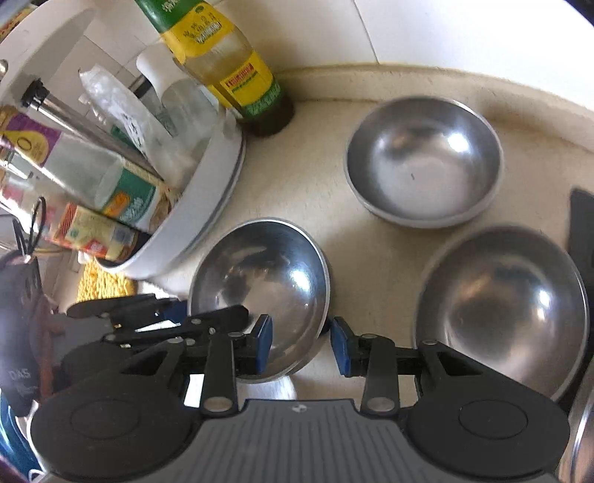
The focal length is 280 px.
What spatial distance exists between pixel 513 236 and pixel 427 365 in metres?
0.11

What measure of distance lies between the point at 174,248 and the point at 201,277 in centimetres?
12.5

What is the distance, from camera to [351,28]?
19.1 cm

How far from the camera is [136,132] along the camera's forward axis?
24.7cm

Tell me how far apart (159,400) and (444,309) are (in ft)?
0.49

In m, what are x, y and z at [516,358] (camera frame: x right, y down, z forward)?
(0.133, 0.061, 0.123)

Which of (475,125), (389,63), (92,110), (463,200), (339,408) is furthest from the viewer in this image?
(92,110)

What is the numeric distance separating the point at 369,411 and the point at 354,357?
41 millimetres

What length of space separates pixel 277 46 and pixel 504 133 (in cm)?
25.6

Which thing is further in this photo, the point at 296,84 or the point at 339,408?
the point at 296,84

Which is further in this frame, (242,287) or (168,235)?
(168,235)

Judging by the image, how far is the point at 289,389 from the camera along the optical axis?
200 millimetres

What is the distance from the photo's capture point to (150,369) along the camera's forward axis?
2.97 inches

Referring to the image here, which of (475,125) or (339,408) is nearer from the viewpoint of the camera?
(339,408)

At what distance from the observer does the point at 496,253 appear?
0.13 m

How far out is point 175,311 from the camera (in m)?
0.21

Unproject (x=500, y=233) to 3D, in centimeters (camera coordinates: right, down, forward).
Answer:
(11.4, -1.4, 12.7)

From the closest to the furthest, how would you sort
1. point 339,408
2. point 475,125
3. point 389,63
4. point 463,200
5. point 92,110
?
point 339,408
point 475,125
point 463,200
point 389,63
point 92,110

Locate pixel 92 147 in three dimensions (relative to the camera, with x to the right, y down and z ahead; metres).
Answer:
(-0.192, -0.103, 0.191)

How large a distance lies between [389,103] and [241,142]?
18.9 cm

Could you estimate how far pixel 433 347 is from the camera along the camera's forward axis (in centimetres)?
8.3

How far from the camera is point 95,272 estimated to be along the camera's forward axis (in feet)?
1.27

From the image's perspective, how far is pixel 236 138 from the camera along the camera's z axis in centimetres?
29.7
